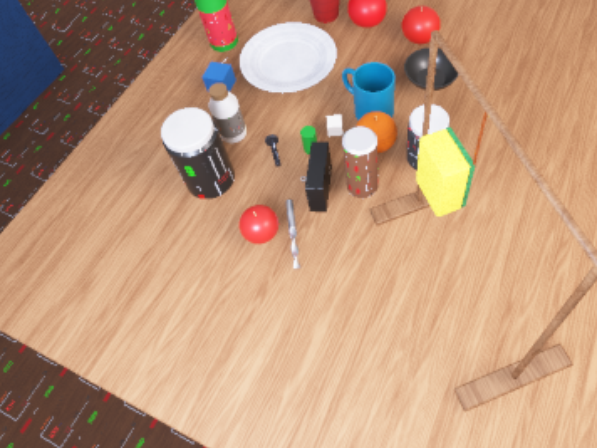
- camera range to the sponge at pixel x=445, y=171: 23.8 in
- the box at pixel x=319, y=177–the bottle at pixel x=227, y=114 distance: 8.1 in
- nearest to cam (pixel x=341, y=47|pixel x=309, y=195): pixel x=309, y=195
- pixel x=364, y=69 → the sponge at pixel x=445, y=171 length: 15.8 in
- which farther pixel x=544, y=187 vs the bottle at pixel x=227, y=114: the bottle at pixel x=227, y=114
